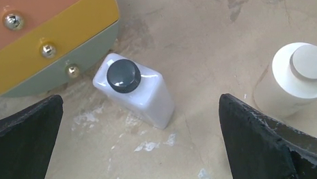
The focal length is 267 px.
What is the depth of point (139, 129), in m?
0.436
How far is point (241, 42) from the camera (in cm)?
46.6
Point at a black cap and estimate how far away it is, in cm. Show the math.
Position in the image: (133, 86)
Edge pixels: (115, 62), (133, 90)
Size in the image = sqrt((133 - 115)^2 + (90 - 62)^2) = 33 px
Physical size ≈ 3.6 cm
Depth = focal length * physical size / size in the image = 267 * 3.6 / 33 = 29.1 cm
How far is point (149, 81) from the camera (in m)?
0.293
